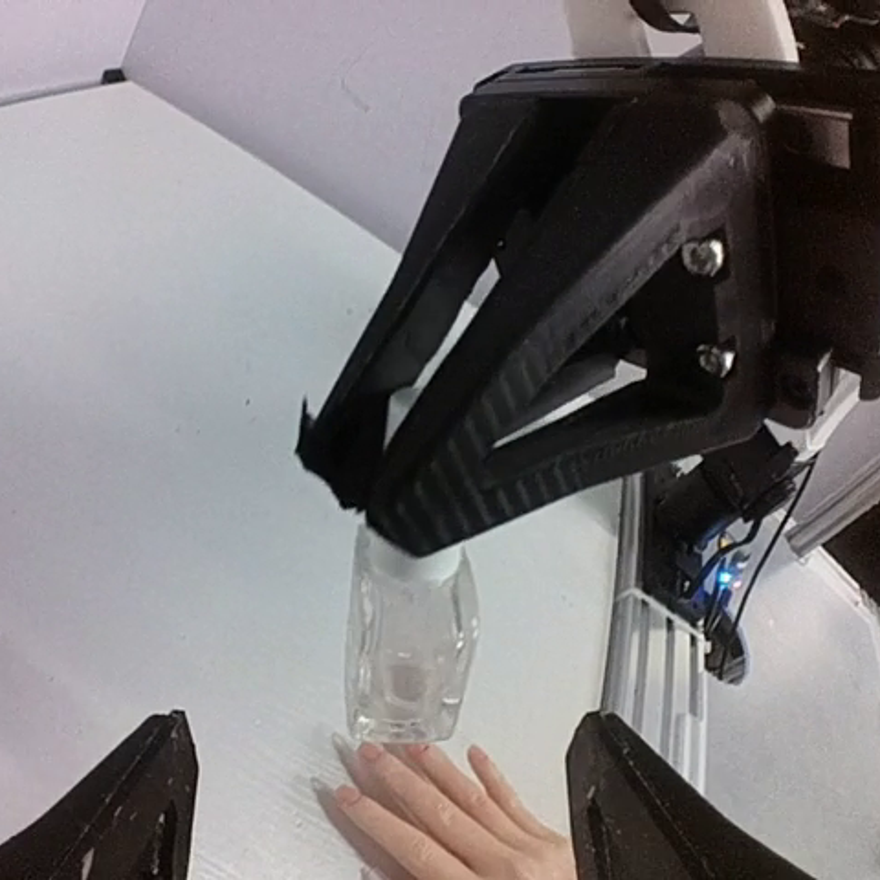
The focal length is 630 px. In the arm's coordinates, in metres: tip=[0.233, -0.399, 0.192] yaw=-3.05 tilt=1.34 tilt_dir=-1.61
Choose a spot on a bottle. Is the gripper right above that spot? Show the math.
Bottle: pixel (415, 605)
Spot straight below the gripper: (166, 861)
Gap right in the picture ≈ -0.002 m
Gap up in the picture ≈ 0.021 m
Picture right, in the arm's axes = (cos(yaw), sin(yaw)) = (cos(-3.05), sin(-3.05)) = (-0.996, -0.091)
Picture up, in the arm's axes = (-sin(yaw), cos(yaw)) = (0.091, -0.996)
Move = gap right × picture right + gap up × picture up = -0.002 × (-0.996, -0.091) + 0.021 × (0.091, -0.996) = (0.004, -0.021) m
New position = tip + move = (0.233, -0.399) + (0.004, -0.021) = (0.237, -0.420) m
Distance to move = √(0.004² + (-0.021)²) = 0.021 m
Lined up (within 0.02 m)? 0.021 ≥ 0.02, so no
